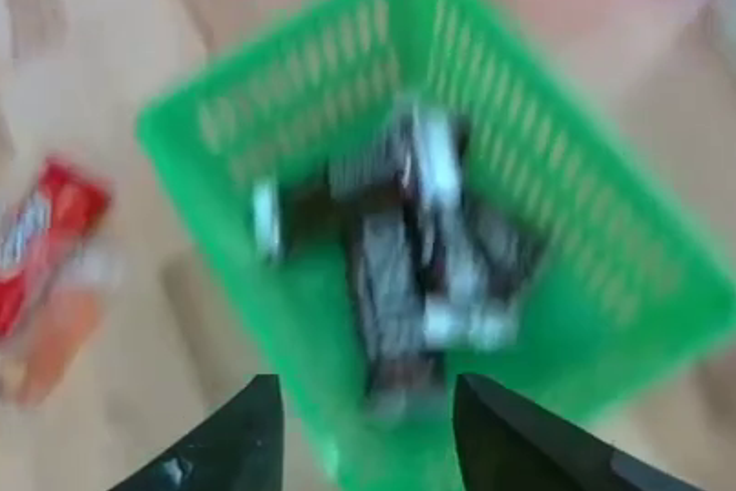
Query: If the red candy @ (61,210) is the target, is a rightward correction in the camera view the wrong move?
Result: Yes
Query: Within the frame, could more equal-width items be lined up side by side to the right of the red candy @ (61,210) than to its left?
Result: Yes
